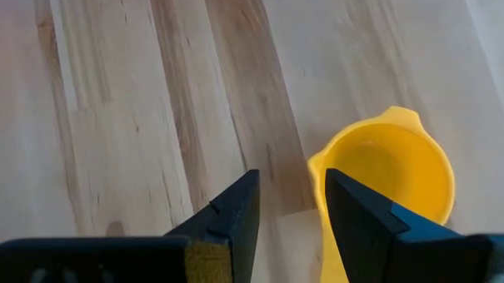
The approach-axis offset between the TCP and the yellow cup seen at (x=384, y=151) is 0.069 m.
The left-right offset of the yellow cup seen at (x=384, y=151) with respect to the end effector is 0.066 m right.
